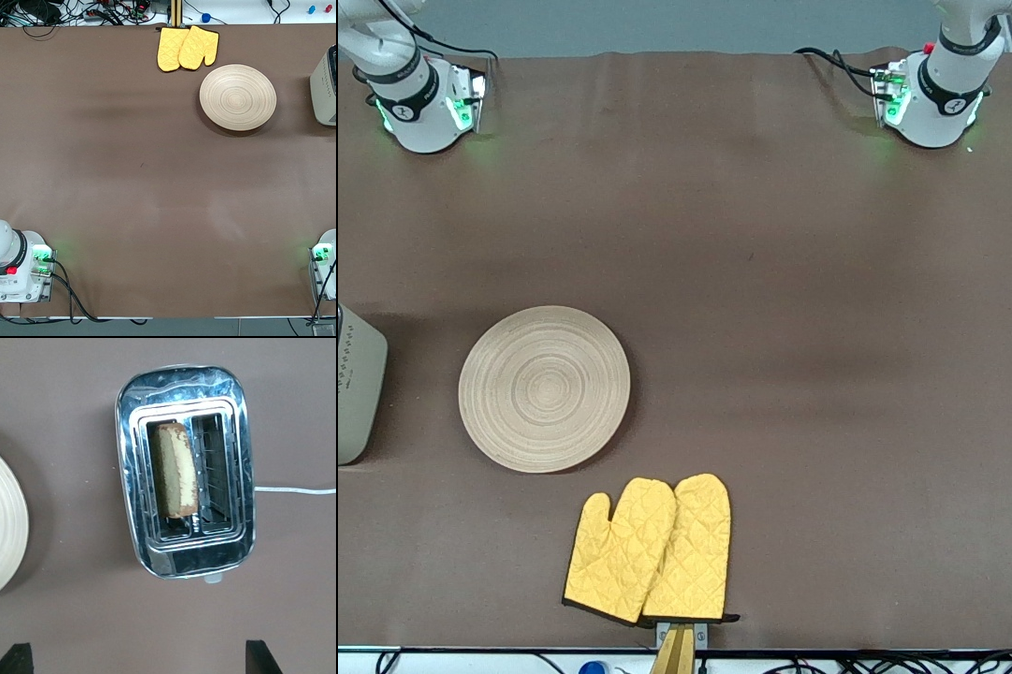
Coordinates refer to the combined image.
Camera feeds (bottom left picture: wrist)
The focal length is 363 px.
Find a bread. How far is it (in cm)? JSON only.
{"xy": [175, 473], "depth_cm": 39.7}
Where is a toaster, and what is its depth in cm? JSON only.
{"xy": [185, 557], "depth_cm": 43.9}
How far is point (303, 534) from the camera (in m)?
0.644
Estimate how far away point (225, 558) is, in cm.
44.5
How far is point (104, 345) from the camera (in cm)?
55.2
